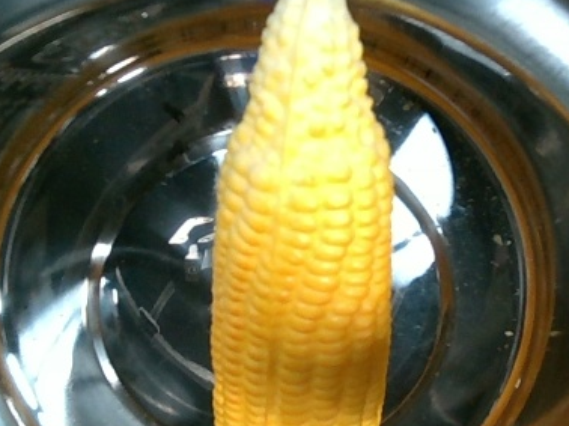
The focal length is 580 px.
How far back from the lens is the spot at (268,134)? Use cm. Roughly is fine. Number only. 12
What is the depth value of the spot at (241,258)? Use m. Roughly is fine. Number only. 0.14
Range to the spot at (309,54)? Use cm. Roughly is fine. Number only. 11
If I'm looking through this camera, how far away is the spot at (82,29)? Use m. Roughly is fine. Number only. 0.14
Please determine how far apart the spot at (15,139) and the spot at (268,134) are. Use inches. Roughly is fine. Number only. 4
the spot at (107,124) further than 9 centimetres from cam yes
